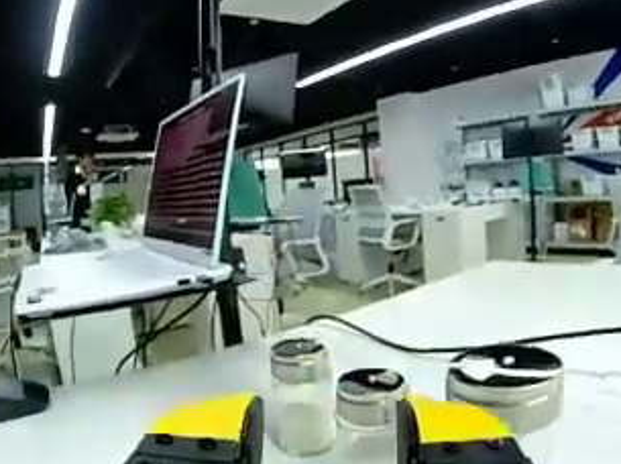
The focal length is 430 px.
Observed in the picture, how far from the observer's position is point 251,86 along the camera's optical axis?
6.094 ft

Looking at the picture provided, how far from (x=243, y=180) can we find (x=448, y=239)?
198.3 cm

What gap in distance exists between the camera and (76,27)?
3.269m

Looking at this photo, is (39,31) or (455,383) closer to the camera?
(455,383)

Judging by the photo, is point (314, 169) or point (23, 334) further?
point (314, 169)

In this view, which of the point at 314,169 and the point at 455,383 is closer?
the point at 455,383

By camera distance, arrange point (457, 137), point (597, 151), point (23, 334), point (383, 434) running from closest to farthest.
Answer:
point (383, 434), point (23, 334), point (597, 151), point (457, 137)

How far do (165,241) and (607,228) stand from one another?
479.5 cm

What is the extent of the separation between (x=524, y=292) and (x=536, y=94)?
482.4 centimetres

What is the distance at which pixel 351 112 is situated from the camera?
224.18 inches

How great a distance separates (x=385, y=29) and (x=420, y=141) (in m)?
1.704

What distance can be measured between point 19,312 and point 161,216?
345 millimetres

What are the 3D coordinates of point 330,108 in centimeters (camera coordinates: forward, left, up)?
(560.1, -26.7, 166.0)

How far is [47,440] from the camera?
30.9 centimetres

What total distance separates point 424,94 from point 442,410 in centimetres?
574.7

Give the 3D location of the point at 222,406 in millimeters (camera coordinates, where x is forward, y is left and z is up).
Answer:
(98, 22, -43)

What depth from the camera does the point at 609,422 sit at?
0.263 m

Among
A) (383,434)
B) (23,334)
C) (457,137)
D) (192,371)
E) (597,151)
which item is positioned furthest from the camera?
(457,137)

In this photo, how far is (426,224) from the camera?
3350 mm

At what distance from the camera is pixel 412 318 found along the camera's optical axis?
0.650 metres

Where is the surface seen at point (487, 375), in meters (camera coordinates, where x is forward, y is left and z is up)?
(0.161, -0.073, -0.061)

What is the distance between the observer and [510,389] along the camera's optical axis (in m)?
0.146

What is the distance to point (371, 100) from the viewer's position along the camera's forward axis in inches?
221.98
